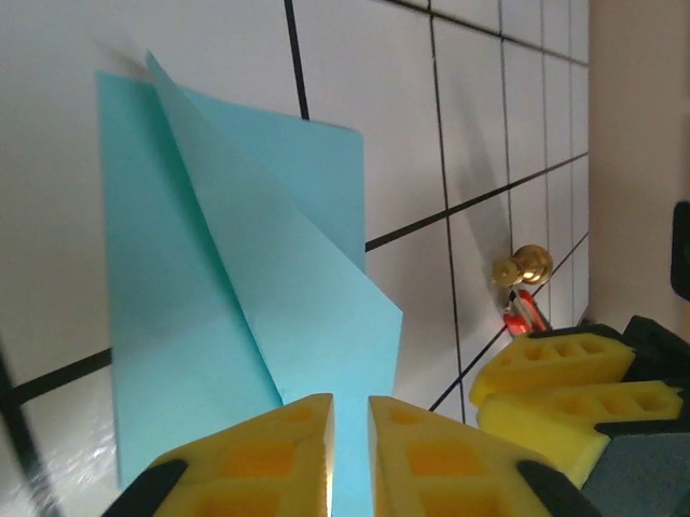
### What is the depth value of the surface at (83, 129)? Answer in meters.
Approximately 0.094 m.

### Does the surface at (187, 68) or the surface at (441, 58) sit farther from the camera?
The surface at (441, 58).

### Compute the depth of the surface at (636, 341) in camera coordinates. Answer in meters.
Approximately 0.177 m.

### What depth does the camera see the surface at (582, 119) at? Answer in meters.
Approximately 0.488 m.

### Give me the range from the camera to the surface at (414, 323). Answer in meters.
Approximately 0.211 m.

